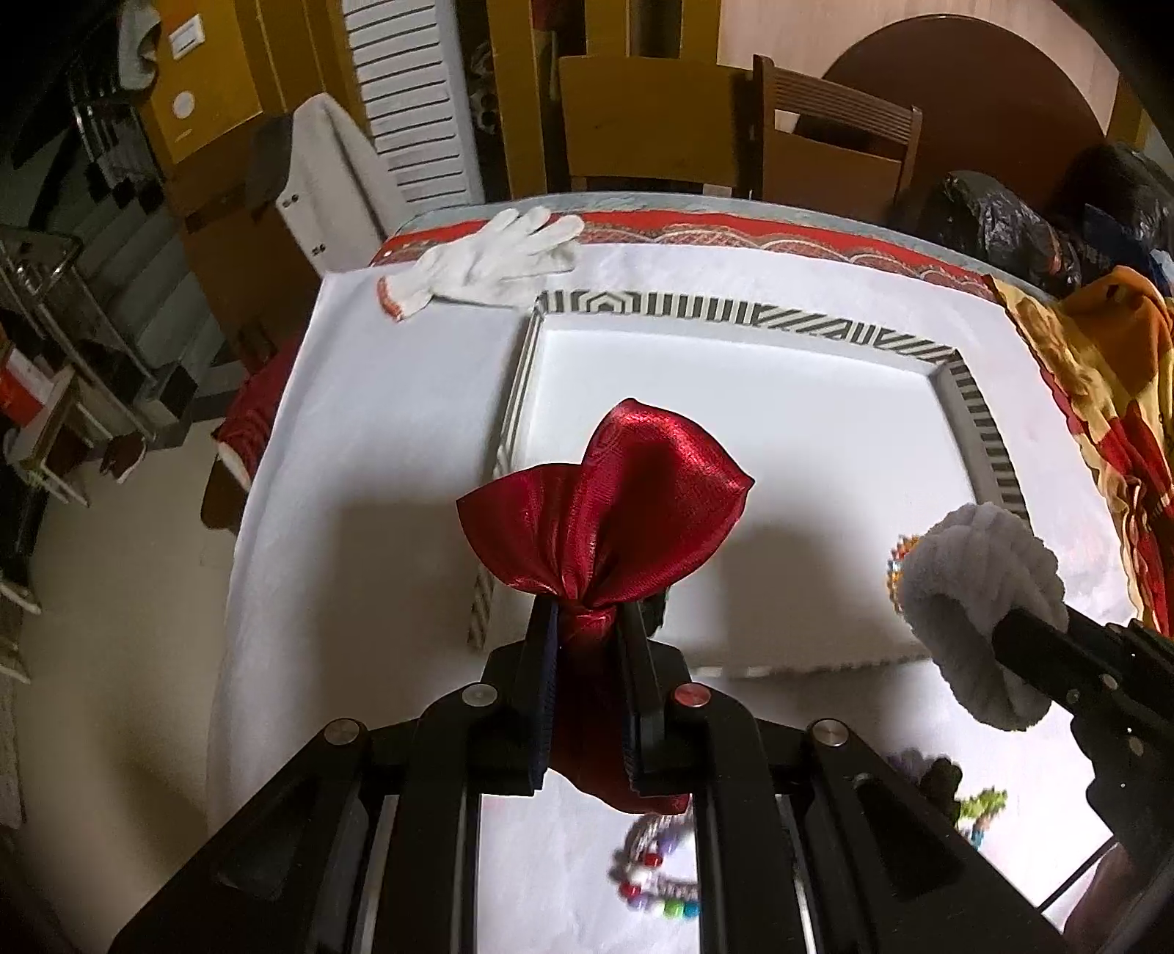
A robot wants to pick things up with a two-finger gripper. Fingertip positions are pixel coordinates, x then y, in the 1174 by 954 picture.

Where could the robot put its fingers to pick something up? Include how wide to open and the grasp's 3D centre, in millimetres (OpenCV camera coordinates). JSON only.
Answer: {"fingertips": [[748, 704], [753, 647]], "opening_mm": 28, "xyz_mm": [77, 86, 191]}

